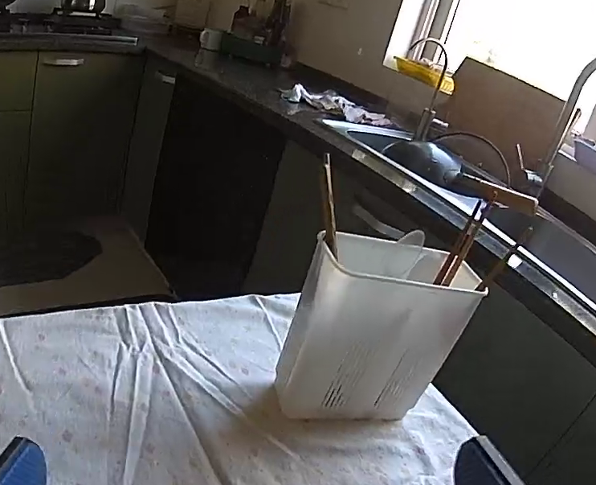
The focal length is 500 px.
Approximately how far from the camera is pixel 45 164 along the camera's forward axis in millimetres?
1615

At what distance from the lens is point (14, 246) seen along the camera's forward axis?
1651mm

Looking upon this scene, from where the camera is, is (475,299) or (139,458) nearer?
(139,458)

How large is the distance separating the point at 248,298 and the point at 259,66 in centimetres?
138.2

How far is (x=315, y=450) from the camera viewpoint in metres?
0.385

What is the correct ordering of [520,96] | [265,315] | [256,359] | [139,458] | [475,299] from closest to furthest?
[139,458], [475,299], [256,359], [265,315], [520,96]

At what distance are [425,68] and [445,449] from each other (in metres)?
1.264

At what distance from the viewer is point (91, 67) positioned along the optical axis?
1.533 m

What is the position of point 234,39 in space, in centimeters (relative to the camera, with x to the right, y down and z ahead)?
(-22.4, -78.1, 177.6)

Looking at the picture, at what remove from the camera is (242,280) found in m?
1.277

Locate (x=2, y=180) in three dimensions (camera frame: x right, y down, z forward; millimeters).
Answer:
(-1045, -252, 1536)

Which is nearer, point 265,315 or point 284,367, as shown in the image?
point 284,367

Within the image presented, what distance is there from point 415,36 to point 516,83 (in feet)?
1.547

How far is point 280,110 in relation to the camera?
110.4 centimetres

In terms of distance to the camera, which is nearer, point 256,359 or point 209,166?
point 256,359

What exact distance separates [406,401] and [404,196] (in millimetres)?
465

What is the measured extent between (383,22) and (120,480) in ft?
5.195

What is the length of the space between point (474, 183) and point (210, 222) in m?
0.733

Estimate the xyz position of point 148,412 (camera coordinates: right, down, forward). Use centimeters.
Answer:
(-11.9, 13.4, 36.4)

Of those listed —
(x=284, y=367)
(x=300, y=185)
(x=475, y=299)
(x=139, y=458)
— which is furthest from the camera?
(x=300, y=185)

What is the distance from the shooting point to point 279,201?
44.09 inches

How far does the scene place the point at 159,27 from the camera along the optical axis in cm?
202.6

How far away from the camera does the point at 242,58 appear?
5.916 ft
